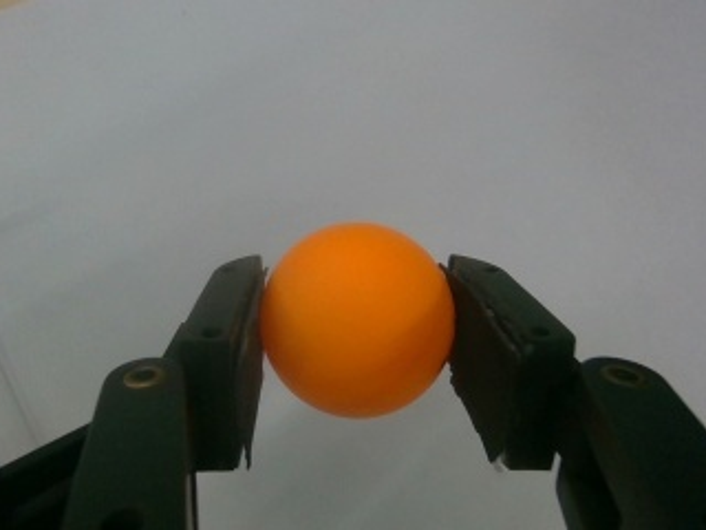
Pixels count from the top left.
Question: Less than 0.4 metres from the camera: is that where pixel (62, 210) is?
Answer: Yep.

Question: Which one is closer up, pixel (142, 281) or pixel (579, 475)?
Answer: Pixel (579, 475).

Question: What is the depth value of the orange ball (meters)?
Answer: Around 0.083 metres.

